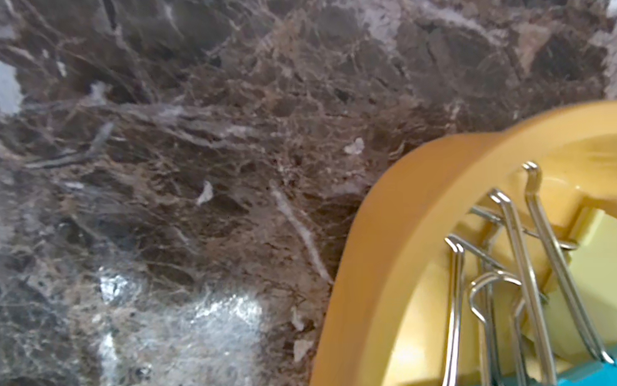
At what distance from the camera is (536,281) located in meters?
0.14

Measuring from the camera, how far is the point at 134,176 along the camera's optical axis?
0.414 ft

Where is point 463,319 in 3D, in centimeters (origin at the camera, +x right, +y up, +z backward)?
(5.6, -4.2, -14.7)

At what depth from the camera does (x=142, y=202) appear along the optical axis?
0.419 feet

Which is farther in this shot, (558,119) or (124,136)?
(124,136)

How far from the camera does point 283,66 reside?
126mm

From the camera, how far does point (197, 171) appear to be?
128mm

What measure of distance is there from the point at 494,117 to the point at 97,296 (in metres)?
0.14

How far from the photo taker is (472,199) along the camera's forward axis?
70 mm

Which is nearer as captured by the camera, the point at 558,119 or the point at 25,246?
the point at 558,119

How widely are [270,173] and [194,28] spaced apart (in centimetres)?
4.4

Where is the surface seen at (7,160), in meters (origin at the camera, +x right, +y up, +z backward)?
(-0.082, 0.008, -0.120)

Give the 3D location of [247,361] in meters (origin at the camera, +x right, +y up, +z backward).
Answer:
(-0.020, -0.053, -0.142)

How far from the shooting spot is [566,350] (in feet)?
0.45

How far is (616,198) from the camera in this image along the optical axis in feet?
0.48

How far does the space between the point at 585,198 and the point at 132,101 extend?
154 millimetres

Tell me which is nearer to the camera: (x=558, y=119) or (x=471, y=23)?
(x=558, y=119)

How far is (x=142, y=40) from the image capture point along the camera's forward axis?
12.0 centimetres

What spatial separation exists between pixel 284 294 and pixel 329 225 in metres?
0.03

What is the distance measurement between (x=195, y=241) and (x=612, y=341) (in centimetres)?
14.0

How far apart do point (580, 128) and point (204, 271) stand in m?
0.11
